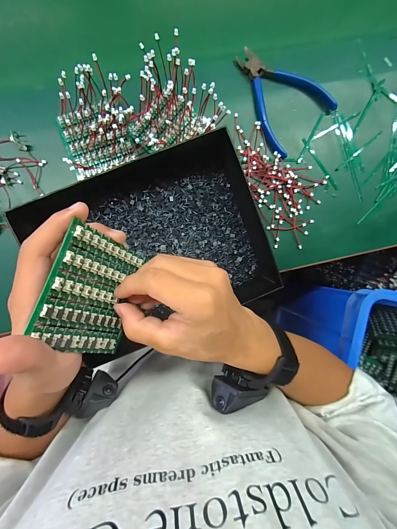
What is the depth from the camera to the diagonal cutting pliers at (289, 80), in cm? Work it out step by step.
Opposite edges: (245, 47), (284, 158)
True size across the view ≈ 16.0 cm
Size in pixels = √((284 − 245)² + (158 − 47)²) = 118 px
Focal length ≈ 250 px
Distance from the camera = focal length × true size ÷ size in pixels = 250 × 16.0 ÷ 118 = 33.9 cm
